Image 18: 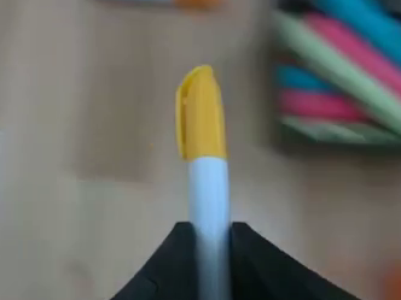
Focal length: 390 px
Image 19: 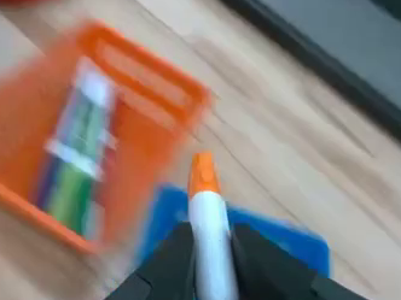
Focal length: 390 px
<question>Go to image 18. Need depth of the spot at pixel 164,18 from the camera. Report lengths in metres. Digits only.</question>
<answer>0.257</answer>
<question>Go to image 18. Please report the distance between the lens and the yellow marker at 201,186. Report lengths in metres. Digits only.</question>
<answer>0.104</answer>
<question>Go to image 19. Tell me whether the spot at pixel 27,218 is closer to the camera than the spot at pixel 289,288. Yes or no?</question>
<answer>No</answer>
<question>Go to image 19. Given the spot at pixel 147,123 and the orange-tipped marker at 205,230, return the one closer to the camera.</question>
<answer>orange-tipped marker at 205,230</answer>
